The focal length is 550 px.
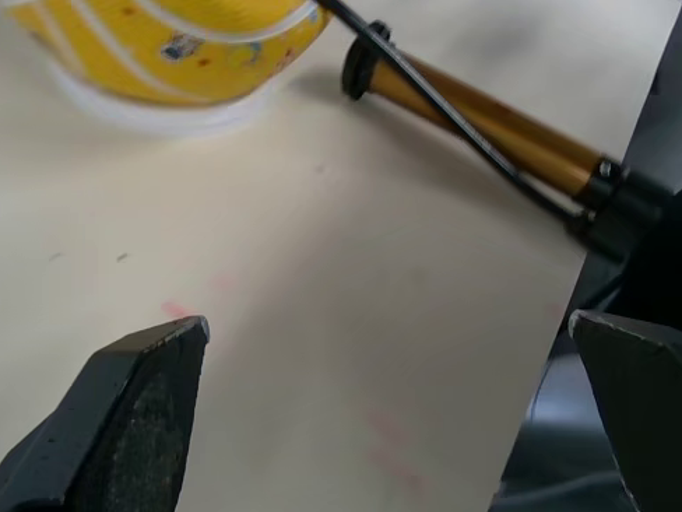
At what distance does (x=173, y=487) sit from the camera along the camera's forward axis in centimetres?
8.0

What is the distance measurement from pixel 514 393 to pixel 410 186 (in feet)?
0.375

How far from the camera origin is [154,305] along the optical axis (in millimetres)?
194

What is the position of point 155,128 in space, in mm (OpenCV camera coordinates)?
(-88, -61, 260)

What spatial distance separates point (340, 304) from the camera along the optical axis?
0.215 metres

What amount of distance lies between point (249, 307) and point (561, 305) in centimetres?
14.3

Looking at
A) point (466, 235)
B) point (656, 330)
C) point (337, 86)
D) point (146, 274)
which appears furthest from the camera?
point (337, 86)

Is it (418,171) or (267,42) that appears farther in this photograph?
(418,171)

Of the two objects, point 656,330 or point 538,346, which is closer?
point 656,330

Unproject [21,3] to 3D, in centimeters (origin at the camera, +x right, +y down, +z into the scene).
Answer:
(-12.4, -9.8, 21.1)

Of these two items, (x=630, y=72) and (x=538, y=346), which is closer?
(x=538, y=346)

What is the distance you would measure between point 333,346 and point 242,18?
13.5 centimetres

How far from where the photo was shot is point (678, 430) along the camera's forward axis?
7.1 cm

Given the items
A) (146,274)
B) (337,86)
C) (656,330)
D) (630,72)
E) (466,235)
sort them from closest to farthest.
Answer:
(656,330) → (146,274) → (466,235) → (337,86) → (630,72)

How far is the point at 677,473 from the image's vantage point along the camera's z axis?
7.0 centimetres

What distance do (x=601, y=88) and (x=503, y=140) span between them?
17.5 cm

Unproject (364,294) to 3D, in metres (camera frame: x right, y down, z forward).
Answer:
(0.009, 0.016, 0.221)

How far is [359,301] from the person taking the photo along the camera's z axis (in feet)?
0.716

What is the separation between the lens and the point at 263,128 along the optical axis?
27.9 cm

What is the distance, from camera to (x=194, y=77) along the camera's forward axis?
23.8 centimetres

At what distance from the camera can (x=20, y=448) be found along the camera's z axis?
0.059 metres

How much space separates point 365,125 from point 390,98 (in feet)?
0.078

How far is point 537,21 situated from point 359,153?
28.0 centimetres
